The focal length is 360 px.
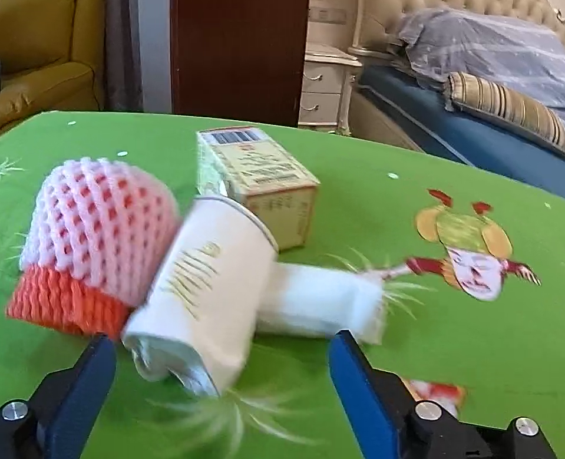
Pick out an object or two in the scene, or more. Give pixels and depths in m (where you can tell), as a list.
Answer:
- yellow armchair (27,47): 1.090 m
- folded white tissue (316,300): 0.174 m
- cup (210,289): 0.145 m
- box (257,177): 0.215 m
- foam net (92,247)

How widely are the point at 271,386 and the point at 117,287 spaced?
0.282 feet

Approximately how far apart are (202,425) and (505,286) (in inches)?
9.07

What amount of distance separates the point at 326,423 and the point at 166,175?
0.24 metres

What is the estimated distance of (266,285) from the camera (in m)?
0.18

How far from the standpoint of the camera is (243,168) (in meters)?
0.22

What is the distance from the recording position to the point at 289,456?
0.13 metres

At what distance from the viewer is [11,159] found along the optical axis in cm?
32.3

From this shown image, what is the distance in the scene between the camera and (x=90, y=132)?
37.8cm

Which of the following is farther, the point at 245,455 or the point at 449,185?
the point at 449,185

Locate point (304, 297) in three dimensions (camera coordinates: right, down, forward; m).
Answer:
(0.011, 0.033, 0.177)

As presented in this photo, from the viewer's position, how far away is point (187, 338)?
0.12 meters

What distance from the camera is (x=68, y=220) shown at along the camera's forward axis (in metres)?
0.14

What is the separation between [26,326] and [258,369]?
0.437 feet

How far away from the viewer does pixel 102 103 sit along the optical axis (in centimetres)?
148.9

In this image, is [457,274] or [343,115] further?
[343,115]

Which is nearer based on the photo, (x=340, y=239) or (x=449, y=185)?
(x=340, y=239)

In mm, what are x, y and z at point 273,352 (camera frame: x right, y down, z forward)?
(-3, 62, 175)
